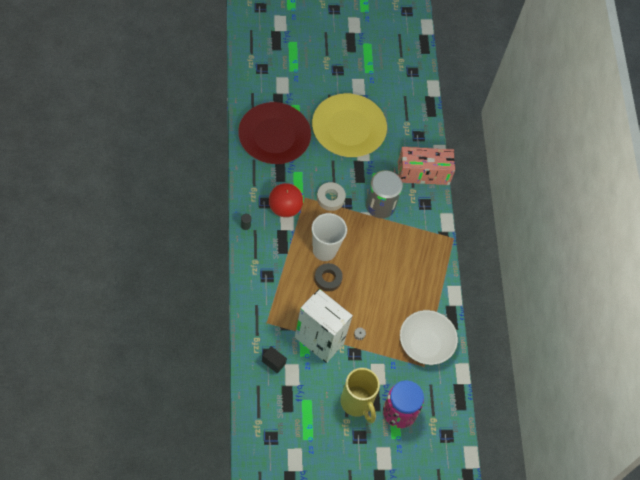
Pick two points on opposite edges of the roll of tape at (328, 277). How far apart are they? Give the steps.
Real span: about 6.2 cm
Opposite edges: (315, 273), (341, 281)
Span in pixels = sqrt((341 - 315)^2 + (281 - 273)^2) = 27 px
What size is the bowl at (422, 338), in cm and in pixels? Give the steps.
Real span: about 12.7 cm
Opposite edges: (400, 338), (456, 338)
Span in pixels = 456 - 400 = 56 px
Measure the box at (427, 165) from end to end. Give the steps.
Real span: about 13.5 cm
Opposite edges: (398, 164), (454, 167)
Span in pixels = sqrt((454 - 398)^2 + (167 - 164)^2) = 56 px
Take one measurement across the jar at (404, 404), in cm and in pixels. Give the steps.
Real span: about 7.6 cm
Opposite edges: (387, 396), (419, 412)
Span in pixels = sqrt((419 - 387)^2 + (412 - 396)^2) = 36 px
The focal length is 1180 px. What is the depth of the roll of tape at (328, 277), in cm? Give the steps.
Depth = focal length * real span / span in pixels = 1180 * 6.2 / 27 = 271.0 cm
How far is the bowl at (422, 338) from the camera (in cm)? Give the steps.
Depth = focal length * real span / span in pixels = 1180 * 12.7 / 56 = 267.6 cm
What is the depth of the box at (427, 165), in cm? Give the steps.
Depth = focal length * real span / span in pixels = 1180 * 13.5 / 56 = 284.5 cm
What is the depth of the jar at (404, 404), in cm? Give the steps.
Depth = focal length * real span / span in pixels = 1180 * 7.6 / 36 = 249.1 cm
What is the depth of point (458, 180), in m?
3.602
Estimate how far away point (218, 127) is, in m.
3.605
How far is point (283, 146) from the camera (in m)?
2.888
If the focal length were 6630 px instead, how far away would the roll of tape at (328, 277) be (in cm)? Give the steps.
Depth = focal length * real span / span in pixels = 6630 * 6.2 / 27 = 1522.4 cm
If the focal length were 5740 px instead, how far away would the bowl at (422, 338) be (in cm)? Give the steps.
Depth = focal length * real span / span in pixels = 5740 * 12.7 / 56 = 1301.8 cm
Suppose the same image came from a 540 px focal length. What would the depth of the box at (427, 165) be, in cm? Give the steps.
Depth = focal length * real span / span in pixels = 540 * 13.5 / 56 = 130.2 cm
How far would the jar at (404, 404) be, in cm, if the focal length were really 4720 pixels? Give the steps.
Depth = focal length * real span / span in pixels = 4720 * 7.6 / 36 = 996.4 cm
